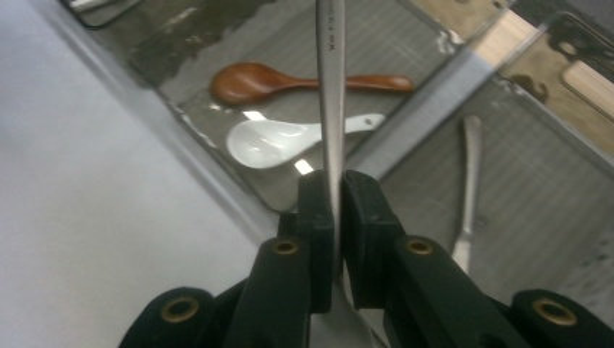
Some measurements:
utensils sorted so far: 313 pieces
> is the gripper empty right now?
no, it's holding something metal
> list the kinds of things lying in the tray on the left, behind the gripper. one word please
spoons
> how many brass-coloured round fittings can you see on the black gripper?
four of them
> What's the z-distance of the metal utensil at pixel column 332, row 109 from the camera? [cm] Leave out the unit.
9.1
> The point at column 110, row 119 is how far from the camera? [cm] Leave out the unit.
27.7
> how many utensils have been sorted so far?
313 pieces
